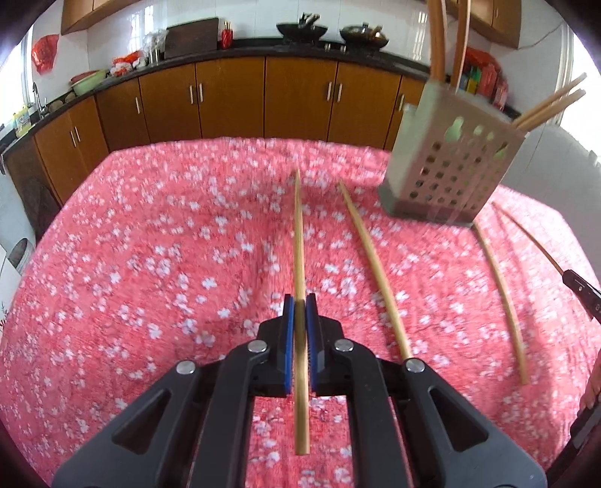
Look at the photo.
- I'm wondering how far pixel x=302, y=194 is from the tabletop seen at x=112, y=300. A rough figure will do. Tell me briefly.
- That's roughly 21 cm.
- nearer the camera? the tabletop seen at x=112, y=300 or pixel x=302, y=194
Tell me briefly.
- I'd say the tabletop seen at x=112, y=300.
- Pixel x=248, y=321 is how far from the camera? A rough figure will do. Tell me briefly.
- It's about 14 cm away.
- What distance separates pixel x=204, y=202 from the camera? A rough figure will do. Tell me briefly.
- About 22 cm from the camera.
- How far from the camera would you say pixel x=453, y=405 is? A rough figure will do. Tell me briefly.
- Close to 4 cm.
